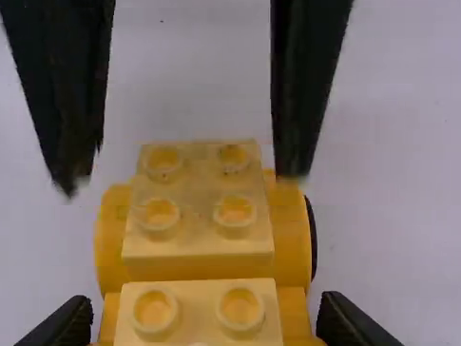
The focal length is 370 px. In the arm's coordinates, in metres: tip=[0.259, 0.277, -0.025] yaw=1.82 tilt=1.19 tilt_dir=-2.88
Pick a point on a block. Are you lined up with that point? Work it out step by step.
Block: at (195, 340)
Going straight down, the gripper lands at: (211, 315)
Gap right in the picture ≈ -0.001 m
Gap up in the picture ≈ -0.013 m
Picture right, in the arm's axes = (cos(yaw), sin(yaw)) = (cos(1.82), sin(1.82)) = (-0.247, 0.969)
Picture up, in the arm's axes = (-sin(yaw), cos(yaw)) = (-0.969, -0.247)
Move = gap right · picture right + gap up · picture up = -0.001 · (-0.247, 0.969) + (-0.013) · (-0.969, -0.247) = (0.013, 0.002) m
New position = tip + move = (0.259, 0.277) + (0.013, 0.002) = (0.272, 0.279) m
Distance to move = √(0.013² + 0.002²) = 0.013 m
Lined up (within 0.02 m)? 0.013 < 0.02, so yes
